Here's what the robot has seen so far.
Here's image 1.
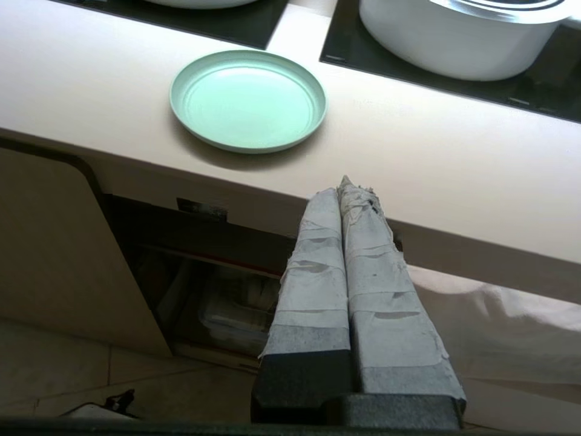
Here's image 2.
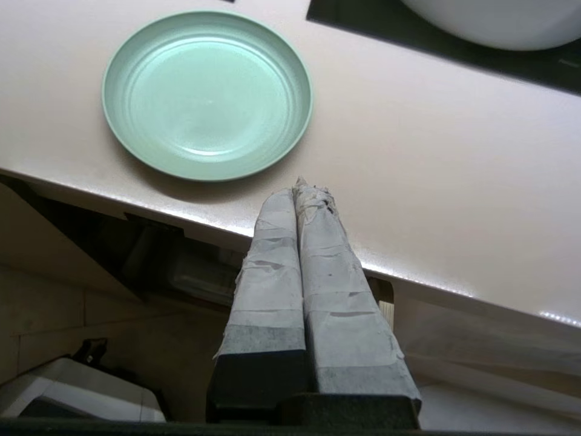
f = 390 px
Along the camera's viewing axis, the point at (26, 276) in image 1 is 33 in out.
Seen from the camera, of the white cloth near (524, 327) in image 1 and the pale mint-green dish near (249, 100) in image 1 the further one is the white cloth.
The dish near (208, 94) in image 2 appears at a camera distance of 16 in.
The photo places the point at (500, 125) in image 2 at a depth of 18 in.
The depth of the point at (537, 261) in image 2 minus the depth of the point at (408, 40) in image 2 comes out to -4 in.
